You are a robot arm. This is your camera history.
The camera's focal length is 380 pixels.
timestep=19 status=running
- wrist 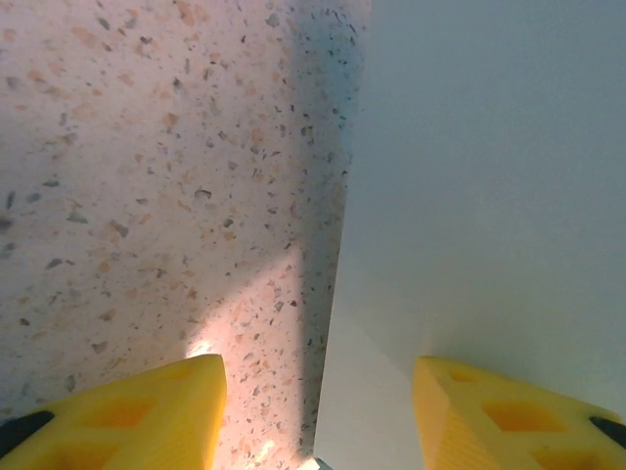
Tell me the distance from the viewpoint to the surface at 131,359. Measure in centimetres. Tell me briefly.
Close to 9.1cm.

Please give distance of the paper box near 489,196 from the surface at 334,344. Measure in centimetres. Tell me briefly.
About 6.3cm.

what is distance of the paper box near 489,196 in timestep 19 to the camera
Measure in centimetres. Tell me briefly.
I'd estimate 7.8cm.

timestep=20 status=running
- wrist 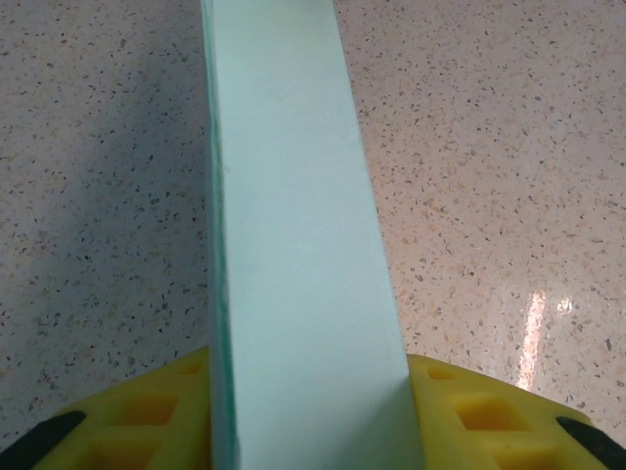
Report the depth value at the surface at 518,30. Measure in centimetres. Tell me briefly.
Close to 25.6cm.

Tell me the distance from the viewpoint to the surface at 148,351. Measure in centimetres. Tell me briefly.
18.1cm or so.

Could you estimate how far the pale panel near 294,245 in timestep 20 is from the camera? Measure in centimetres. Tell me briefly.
8.3cm or so.

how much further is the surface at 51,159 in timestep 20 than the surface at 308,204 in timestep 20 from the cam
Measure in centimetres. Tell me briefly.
Depth difference is 12.9cm.

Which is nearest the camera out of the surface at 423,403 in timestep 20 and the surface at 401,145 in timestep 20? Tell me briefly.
Going with the surface at 423,403 in timestep 20.

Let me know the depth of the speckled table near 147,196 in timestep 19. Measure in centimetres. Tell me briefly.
It's about 9.0cm away.

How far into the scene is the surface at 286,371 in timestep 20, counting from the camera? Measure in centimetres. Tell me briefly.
That's 7.2cm.

